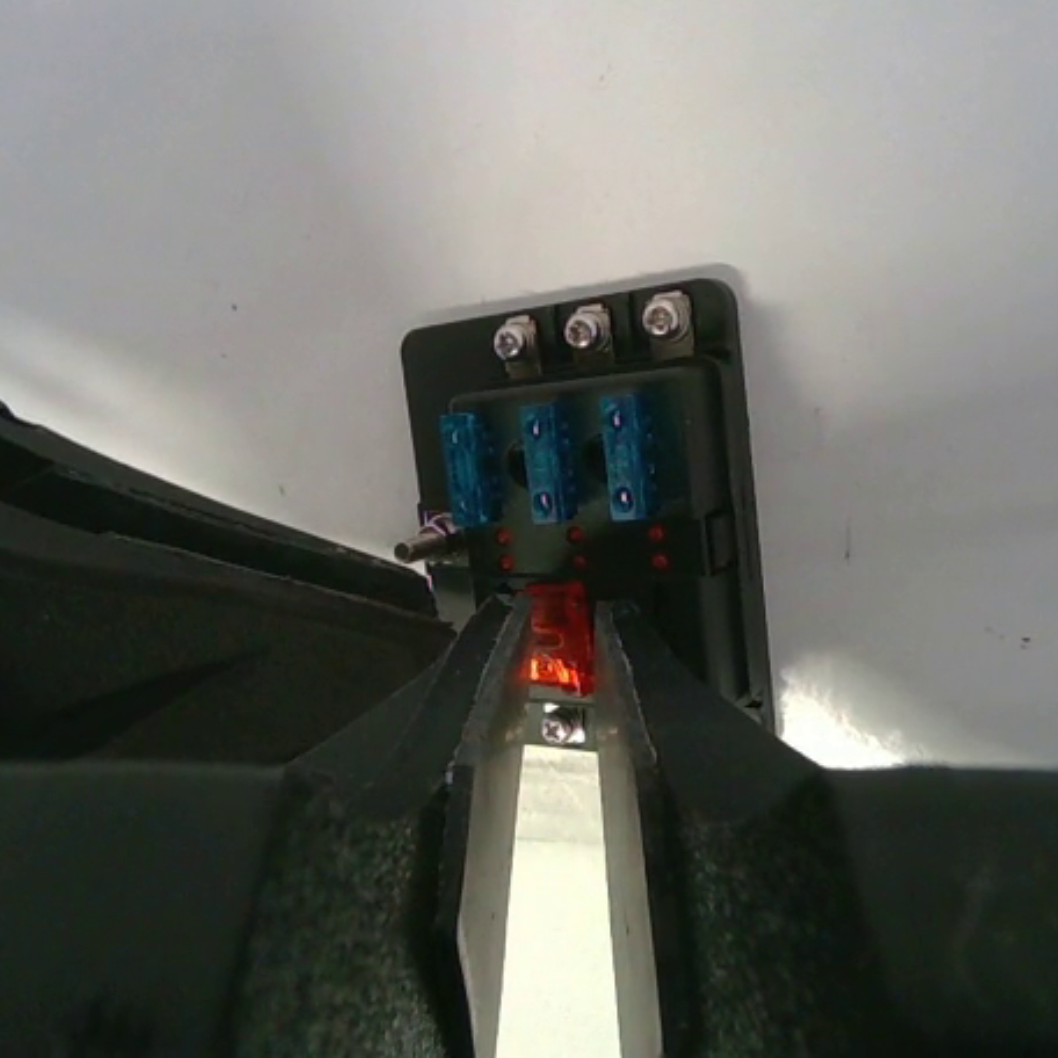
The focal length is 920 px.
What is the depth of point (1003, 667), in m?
0.141
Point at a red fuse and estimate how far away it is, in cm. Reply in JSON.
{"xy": [558, 662], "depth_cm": 15.3}
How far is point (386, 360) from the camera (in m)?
0.193
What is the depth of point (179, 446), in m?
0.233
